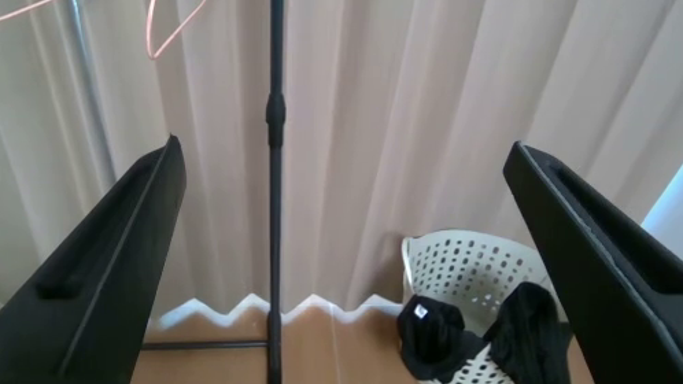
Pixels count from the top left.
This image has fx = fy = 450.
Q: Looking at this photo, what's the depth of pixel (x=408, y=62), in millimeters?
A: The camera is 911 mm from pixel (x=408, y=62).
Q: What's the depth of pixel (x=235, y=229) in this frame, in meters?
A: 1.199 m from the camera.
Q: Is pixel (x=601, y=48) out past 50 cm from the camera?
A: Yes.
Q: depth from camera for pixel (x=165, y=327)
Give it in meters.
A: 1.326 m from the camera.
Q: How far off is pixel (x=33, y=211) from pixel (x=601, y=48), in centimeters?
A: roughly 133.5 cm
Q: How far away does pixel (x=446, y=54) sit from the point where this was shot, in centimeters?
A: About 94.0 cm.
